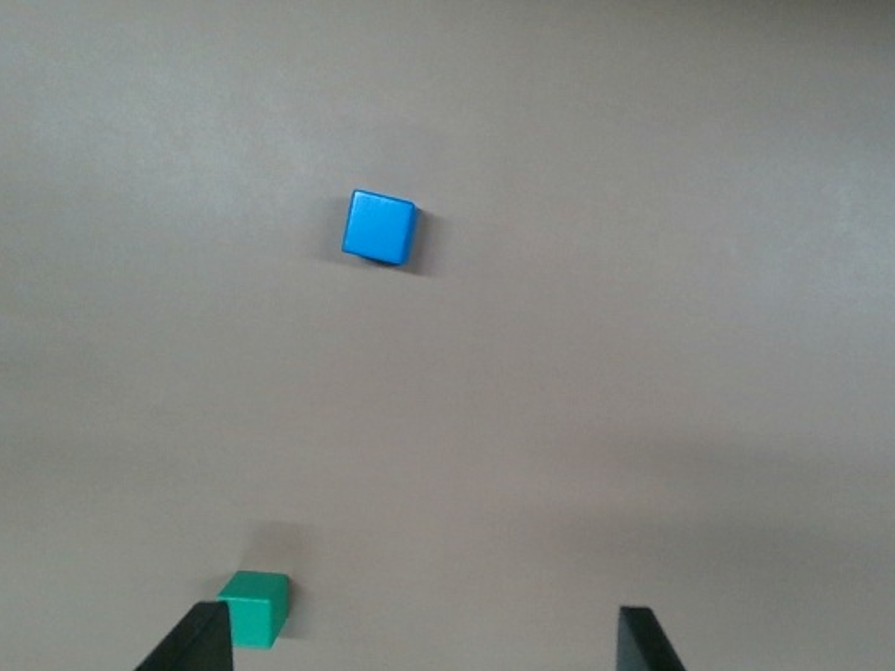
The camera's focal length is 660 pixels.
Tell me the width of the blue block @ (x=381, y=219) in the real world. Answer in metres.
0.051 metres
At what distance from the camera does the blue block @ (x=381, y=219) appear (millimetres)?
517 millimetres
